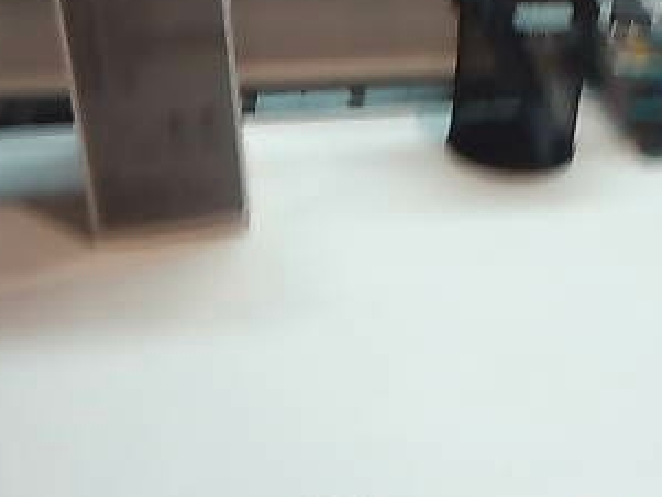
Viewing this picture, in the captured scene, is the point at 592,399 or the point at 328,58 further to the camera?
the point at 328,58

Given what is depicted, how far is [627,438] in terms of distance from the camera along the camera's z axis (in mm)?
422

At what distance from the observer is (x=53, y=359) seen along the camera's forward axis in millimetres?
473

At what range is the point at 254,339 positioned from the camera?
48.1cm

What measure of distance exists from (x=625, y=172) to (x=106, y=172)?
0.310 m

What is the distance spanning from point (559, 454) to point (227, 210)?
0.754ft

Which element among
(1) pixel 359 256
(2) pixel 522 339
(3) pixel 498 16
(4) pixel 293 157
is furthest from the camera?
(4) pixel 293 157

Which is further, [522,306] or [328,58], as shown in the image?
[328,58]

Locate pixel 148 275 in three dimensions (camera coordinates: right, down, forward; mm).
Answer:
(-92, 13, 525)

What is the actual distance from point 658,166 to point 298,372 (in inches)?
11.52

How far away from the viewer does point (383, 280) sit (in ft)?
1.700

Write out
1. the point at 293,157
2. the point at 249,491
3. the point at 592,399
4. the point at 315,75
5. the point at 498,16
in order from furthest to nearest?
the point at 315,75, the point at 293,157, the point at 498,16, the point at 592,399, the point at 249,491

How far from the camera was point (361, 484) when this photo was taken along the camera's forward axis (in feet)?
1.330

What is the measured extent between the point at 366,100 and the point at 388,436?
1.076ft

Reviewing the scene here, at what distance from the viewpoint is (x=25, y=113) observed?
0.679 metres

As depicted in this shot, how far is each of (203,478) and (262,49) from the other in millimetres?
417

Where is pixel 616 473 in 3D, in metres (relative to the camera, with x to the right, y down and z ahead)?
(0.116, 0.091, 0.405)

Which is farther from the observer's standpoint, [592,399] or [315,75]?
[315,75]

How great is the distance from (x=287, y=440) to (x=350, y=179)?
21.6 centimetres

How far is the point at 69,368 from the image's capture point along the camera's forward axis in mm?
467

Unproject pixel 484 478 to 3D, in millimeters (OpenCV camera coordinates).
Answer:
(62, 91, 405)

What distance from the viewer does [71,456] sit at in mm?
423

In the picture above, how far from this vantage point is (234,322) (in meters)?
0.492
